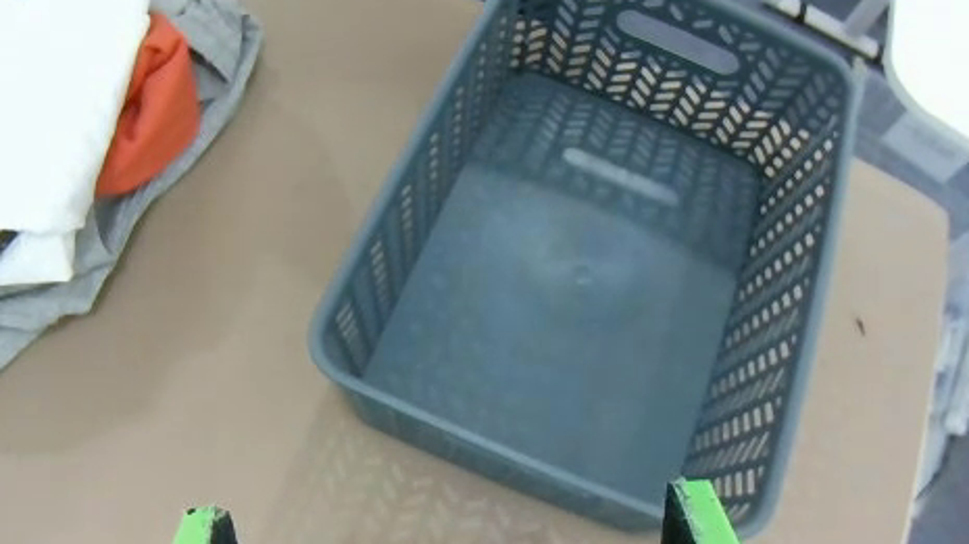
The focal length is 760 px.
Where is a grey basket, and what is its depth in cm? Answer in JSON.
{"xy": [574, 299], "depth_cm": 47.2}
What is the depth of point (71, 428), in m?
0.412
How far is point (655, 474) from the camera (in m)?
0.439
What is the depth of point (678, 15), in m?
0.437
